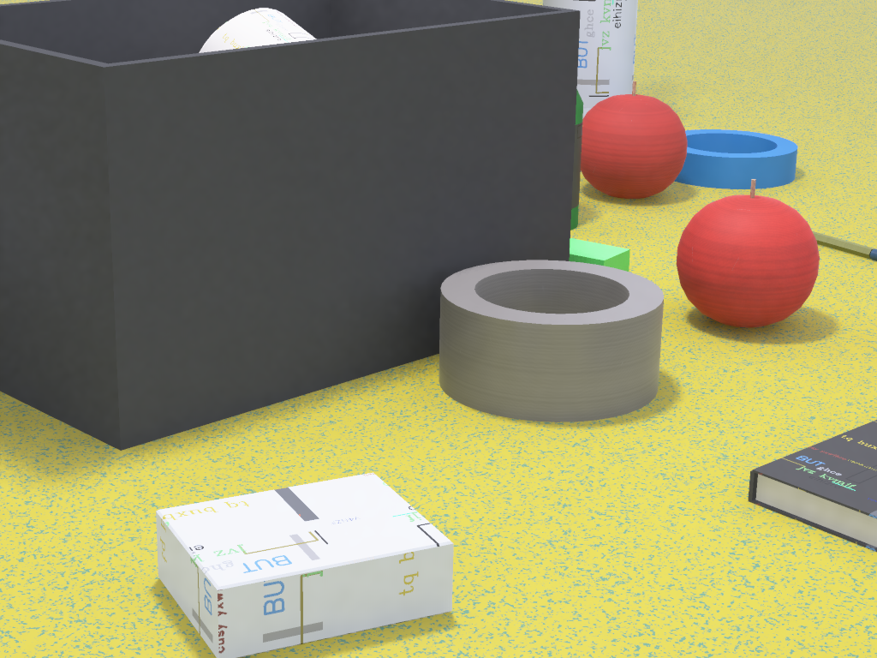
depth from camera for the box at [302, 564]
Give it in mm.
The camera is 569 mm from the box at [302, 564].

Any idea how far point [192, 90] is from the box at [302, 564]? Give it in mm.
The distance is about 243 mm.

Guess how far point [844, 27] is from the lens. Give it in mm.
Looks like 2102 mm.

